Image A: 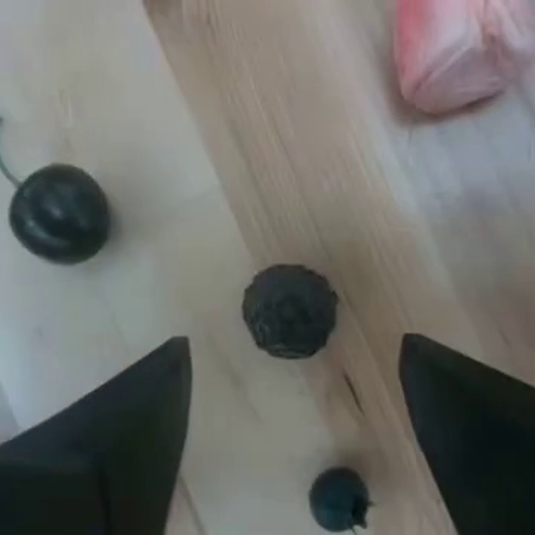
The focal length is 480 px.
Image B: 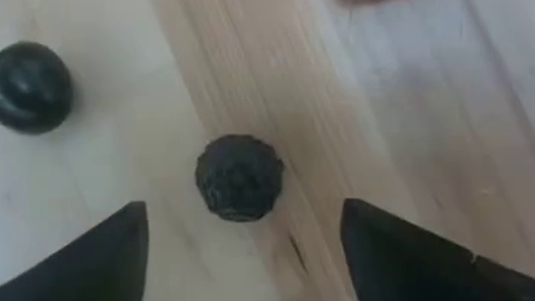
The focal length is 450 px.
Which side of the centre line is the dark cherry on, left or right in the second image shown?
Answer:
left
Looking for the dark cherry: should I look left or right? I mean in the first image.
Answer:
left
